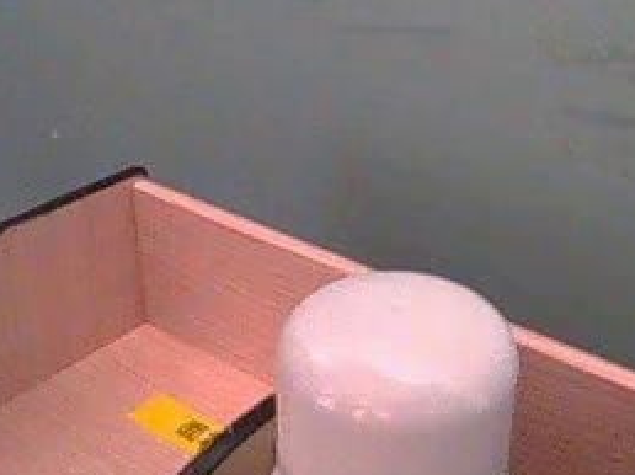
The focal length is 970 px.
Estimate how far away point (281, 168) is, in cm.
39.3
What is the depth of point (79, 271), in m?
0.302
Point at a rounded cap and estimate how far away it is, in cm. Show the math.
Location: (397, 377)
Opposite edges: (279, 395), (511, 419)
Apparent size = √((511 − 279)² + (419 − 395)²) = 233 px
Physical size ≈ 3.3 cm
Depth = focal length × physical size / apparent size = 970 × 3.3 / 233 = 13.7 cm
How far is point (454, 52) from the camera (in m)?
0.319
